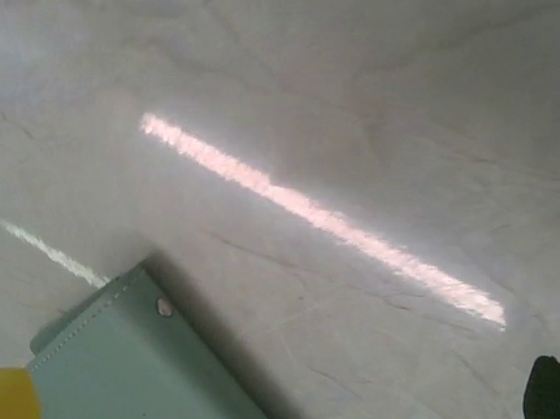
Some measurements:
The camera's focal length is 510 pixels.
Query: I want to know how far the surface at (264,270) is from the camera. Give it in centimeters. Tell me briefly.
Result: Close to 15.0 cm.
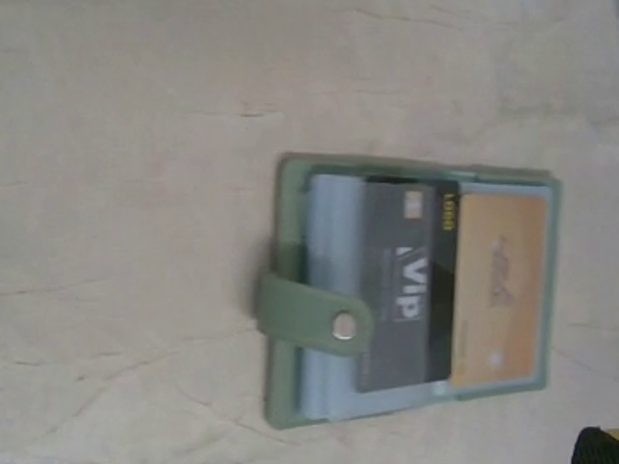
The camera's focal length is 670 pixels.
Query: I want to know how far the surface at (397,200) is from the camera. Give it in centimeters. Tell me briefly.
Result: Close to 27.2 cm.
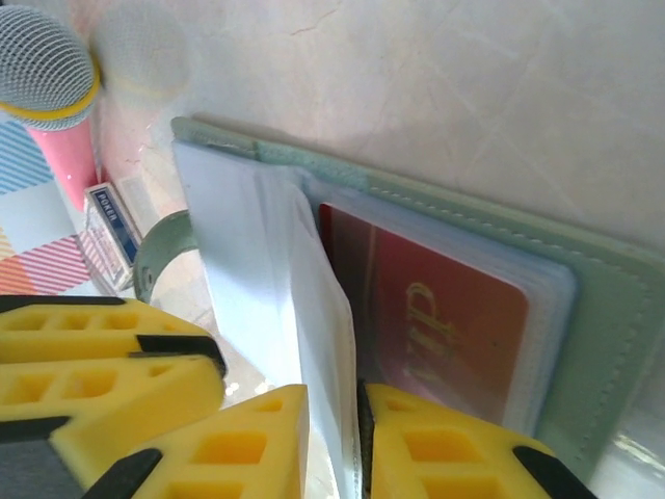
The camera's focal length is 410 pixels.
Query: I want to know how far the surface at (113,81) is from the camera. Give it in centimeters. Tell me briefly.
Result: Close to 20.3 cm.
